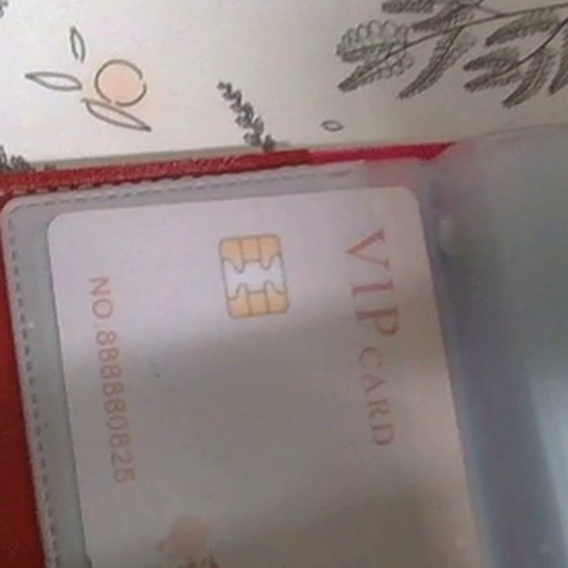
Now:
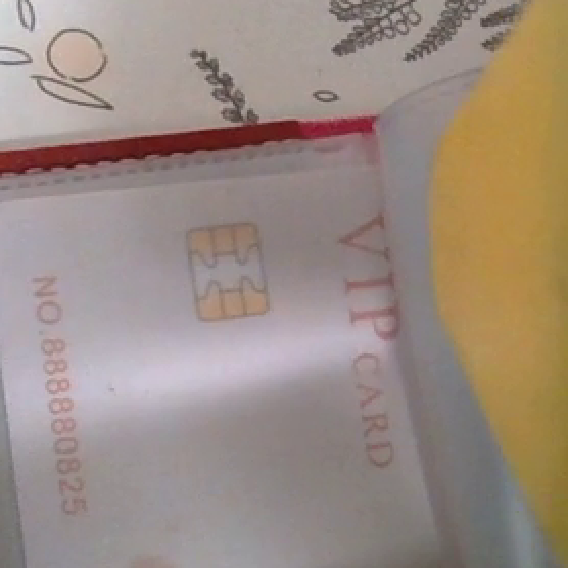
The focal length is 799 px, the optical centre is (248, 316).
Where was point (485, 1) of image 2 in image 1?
[467, 49]
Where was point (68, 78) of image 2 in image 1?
[113, 103]
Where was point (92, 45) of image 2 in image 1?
[134, 75]
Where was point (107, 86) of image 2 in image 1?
[146, 111]
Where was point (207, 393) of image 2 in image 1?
[233, 375]
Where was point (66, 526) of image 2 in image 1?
[110, 487]
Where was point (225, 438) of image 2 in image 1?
[248, 414]
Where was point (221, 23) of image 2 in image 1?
[244, 60]
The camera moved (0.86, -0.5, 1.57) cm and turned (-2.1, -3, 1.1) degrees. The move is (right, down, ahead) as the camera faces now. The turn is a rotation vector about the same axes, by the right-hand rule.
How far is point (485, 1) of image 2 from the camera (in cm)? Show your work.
Match in image 1: (467, 49)
Lens distortion: small
With the camera's turn undone = (467, 49) rotated by (2.1, 3, -1.1) degrees = (510, 7)
Parallax in x = 510 − 485 = 25 px
Pixels from centre = 510 − 248 = 262 px
Depth = (focal length × move right − pixels from centre × move ahead) ÷ parallax = (799 × 0.86 − 262 × 1.57) ÷ 25 = (687.14 − 411.34) ÷ 25 = 275.8 ÷ 25 = 11.0 cm
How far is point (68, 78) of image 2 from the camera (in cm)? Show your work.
Match in image 1: (113, 103)
Lens distortion: small
With the camera's turn undone = (113, 103) rotated by (2.1, 3, -1.1) degrees = (150, 75)
Parallax in x = 150 − 68 = 82 px
Pixels from centre = 150 − 248 = -98 px
Depth = (focal length × move right − pixels from centre × move ahead) ÷ parallax = (799 × 0.86 − (-98) × 1.57) ÷ 82 = (687.14 − (-153.86)) ÷ 82 = 841 ÷ 82 = 10.3 cm
